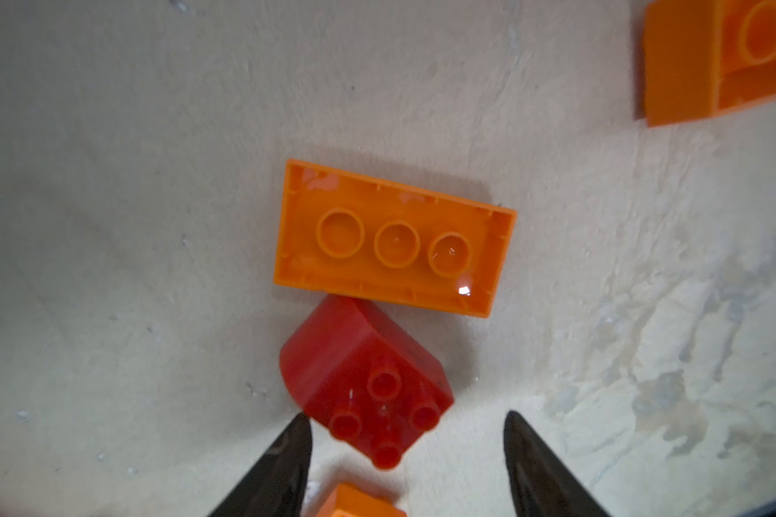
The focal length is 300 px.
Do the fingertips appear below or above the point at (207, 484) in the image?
above
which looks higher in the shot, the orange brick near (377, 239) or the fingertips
the orange brick near (377, 239)
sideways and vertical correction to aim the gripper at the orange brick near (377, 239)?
left: 9mm and up: 55mm
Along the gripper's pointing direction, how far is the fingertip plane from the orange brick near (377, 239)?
12mm
